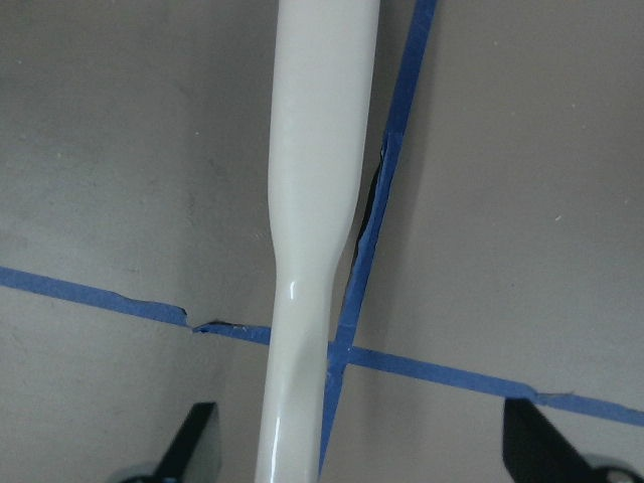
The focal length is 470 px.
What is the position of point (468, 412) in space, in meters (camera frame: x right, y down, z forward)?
(0.076, 0.095, 0.253)

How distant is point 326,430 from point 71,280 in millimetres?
158

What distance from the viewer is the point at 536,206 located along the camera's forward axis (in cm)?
23.9

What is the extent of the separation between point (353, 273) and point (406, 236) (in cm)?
3.3

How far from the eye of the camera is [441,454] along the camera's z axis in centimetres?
25.7

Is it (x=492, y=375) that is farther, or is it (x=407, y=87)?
(x=492, y=375)

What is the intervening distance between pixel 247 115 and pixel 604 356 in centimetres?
22.7

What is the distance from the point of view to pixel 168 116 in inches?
9.17

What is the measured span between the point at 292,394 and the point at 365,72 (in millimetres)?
127

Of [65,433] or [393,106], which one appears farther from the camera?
[65,433]

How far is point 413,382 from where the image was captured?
0.25 m

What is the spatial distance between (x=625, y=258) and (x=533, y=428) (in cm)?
15.9

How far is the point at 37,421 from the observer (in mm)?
254

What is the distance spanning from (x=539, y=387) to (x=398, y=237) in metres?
0.11

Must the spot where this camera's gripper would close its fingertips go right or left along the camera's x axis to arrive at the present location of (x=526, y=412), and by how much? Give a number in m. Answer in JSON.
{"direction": "right", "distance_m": 0.046}

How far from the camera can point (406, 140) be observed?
0.23m

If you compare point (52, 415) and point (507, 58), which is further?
point (52, 415)

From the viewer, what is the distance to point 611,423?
10.00 inches

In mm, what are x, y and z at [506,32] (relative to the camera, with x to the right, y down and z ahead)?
(87, -101, 227)

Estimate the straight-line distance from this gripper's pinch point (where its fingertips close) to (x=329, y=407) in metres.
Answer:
0.10

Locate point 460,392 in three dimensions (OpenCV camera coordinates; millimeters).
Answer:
(72, 84, 252)

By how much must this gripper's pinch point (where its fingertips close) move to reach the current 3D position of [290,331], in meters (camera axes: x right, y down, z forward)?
(-0.026, -0.024, 0.021)

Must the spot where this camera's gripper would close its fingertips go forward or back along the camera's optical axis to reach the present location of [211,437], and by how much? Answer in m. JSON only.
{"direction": "back", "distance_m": 0.024}

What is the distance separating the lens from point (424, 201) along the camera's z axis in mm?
238

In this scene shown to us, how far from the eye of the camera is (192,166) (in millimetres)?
236
